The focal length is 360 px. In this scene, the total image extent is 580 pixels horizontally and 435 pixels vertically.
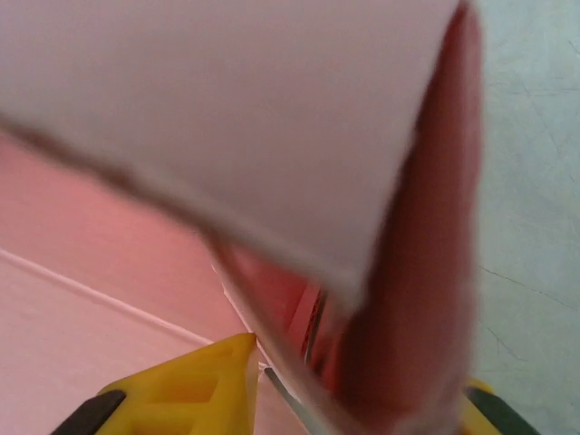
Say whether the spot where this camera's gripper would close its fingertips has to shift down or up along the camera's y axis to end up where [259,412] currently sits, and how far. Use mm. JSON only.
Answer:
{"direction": "down", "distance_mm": 28}

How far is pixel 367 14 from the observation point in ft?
0.497

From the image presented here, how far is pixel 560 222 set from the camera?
0.133 m

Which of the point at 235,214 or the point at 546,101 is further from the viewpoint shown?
the point at 546,101

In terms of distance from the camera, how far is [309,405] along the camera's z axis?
0.112m

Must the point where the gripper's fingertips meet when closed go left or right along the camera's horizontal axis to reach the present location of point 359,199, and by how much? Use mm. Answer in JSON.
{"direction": "right", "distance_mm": 25}

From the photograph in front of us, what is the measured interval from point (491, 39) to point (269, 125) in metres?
0.106

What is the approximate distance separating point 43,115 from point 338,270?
11.2cm

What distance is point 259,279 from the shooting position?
12.2cm

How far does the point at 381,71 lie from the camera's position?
0.475ft

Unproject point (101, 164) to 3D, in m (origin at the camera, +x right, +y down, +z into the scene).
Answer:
(-0.061, -0.018, 0.117)

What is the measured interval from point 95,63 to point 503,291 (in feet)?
0.546

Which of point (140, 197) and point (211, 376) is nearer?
point (211, 376)

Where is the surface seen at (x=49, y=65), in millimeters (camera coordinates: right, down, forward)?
(-82, -53, 122)

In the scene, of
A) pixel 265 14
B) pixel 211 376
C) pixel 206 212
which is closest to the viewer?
pixel 211 376

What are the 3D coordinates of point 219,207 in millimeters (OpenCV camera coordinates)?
(-22, -4, 120)

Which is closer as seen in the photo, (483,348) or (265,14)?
(483,348)

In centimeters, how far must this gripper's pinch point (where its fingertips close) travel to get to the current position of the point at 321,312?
2.9

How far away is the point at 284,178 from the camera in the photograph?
0.415ft

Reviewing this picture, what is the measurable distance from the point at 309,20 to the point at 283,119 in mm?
48

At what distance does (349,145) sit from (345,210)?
26mm

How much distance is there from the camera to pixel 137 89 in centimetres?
12.5

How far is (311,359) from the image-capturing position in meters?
0.118

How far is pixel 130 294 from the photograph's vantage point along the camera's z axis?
0.413 ft

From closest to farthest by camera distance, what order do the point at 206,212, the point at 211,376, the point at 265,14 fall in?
the point at 211,376, the point at 206,212, the point at 265,14

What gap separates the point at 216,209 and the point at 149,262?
0.033 m

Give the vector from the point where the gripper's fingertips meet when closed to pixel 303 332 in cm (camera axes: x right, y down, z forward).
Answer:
(0.4, 0.3, 2.6)
